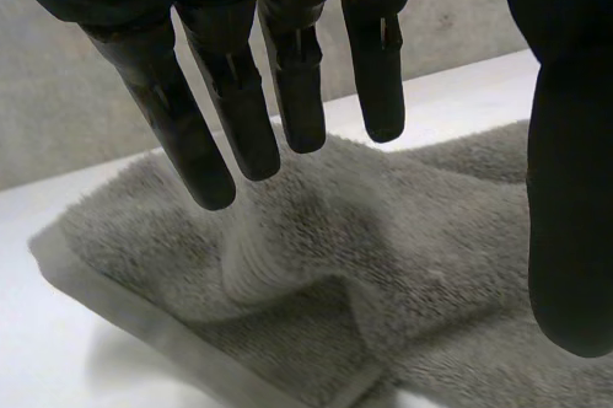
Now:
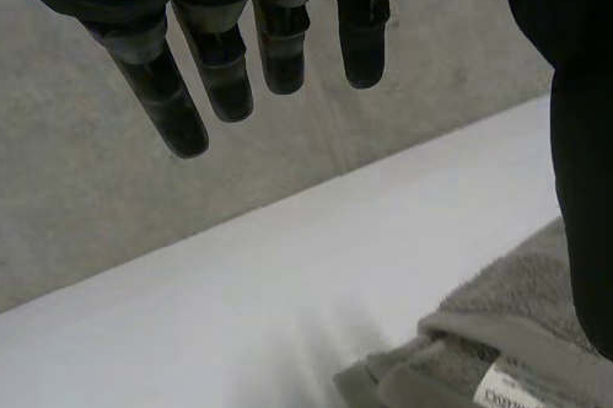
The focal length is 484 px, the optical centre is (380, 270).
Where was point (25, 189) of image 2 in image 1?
[23, 75]
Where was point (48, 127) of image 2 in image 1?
[49, 16]
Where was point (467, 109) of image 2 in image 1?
[449, 55]
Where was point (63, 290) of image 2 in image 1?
[55, 178]
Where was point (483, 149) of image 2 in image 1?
[458, 93]
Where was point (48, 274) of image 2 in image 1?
[41, 161]
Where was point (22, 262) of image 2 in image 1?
[16, 146]
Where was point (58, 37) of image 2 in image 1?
out of view
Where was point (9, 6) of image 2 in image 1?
out of view
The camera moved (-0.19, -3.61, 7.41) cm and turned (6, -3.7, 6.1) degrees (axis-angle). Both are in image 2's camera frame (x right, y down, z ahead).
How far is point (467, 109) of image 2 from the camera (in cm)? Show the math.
Same point in image 1: (449, 55)
Lens distortion: small
With the camera's turn undone = (449, 55) rotated by (-6, 3.7, -6.1) degrees = (458, 104)
Disparity in x = 458 − 467 = -9 px, too small to triangulate
Estimated depth ≈ 73.7 cm
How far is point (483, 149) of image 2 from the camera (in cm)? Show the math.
Same point in image 1: (458, 93)
Lens distortion: small
With the camera's turn undone = (458, 93) rotated by (-6, 3.7, -6.1) degrees = (471, 138)
Disparity in x = 471 − 483 = -12 px
Pixels from centre = 471 − 380 = 91 px
Depth = (focal length × move right − pixels from centre × move ahead) / disparity = (484 × (-0.19) − 91 × 7.41) / (-12) = (-91.96 − 674.31) / (-12) = -766.27 / (-12) = 63.9 cm
